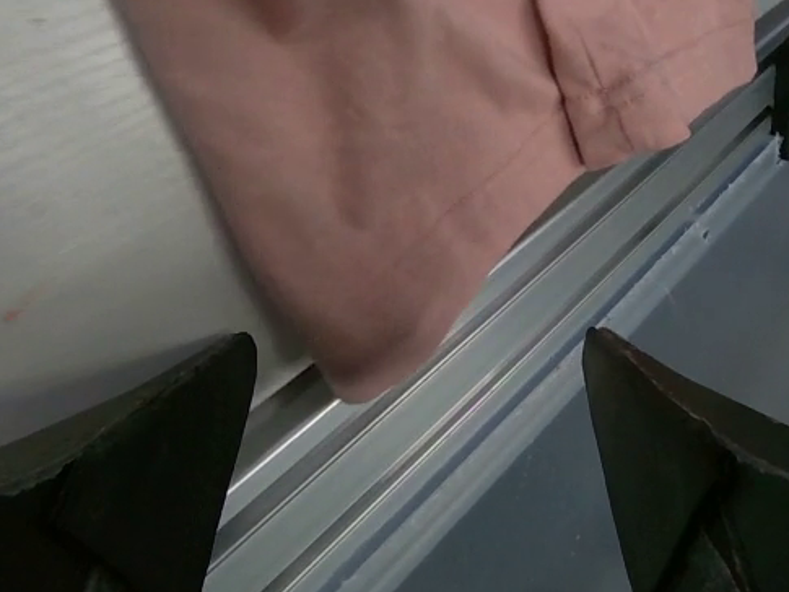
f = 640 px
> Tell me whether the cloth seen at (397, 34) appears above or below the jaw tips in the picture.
above
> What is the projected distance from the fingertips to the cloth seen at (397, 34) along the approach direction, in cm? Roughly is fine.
5 cm
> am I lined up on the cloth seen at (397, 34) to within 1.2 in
no
